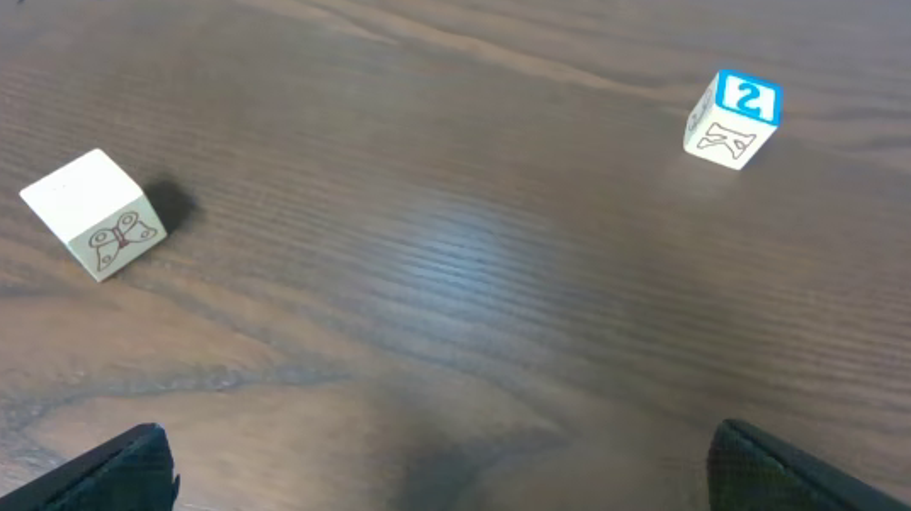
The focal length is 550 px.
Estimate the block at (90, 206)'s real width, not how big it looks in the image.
About 3.0 centimetres.
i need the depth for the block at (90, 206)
About 19.0 centimetres.
